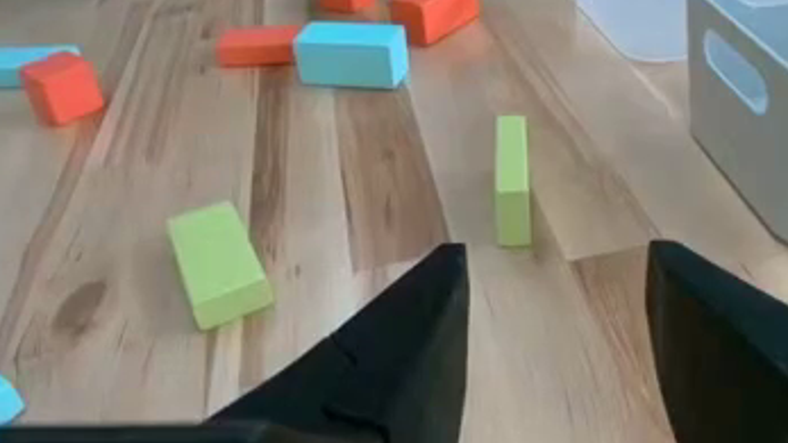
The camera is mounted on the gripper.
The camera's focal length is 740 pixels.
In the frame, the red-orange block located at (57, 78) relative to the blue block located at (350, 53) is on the left.
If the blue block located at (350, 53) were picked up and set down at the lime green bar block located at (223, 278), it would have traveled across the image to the left.
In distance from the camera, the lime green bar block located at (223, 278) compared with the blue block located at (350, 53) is closer.
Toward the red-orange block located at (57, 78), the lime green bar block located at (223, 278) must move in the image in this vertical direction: up.
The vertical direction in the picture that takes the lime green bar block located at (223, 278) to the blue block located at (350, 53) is up.
